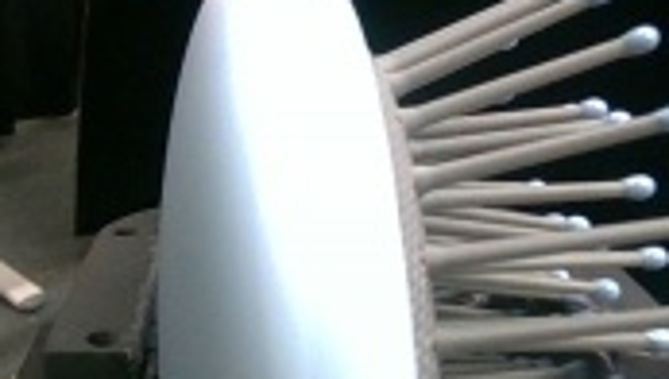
Pixel <5, 361> sits 155.8 cm from the camera.
Relative to the camera, pixel <110, 56> sits at a depth of 162.8 cm.
Measured from the camera, pixel <334, 172> is 6.7 cm away.
The distance from the camera to pixel <369, 203> is 6.7 cm.
The depth of pixel <299, 222> is 6.4 cm.
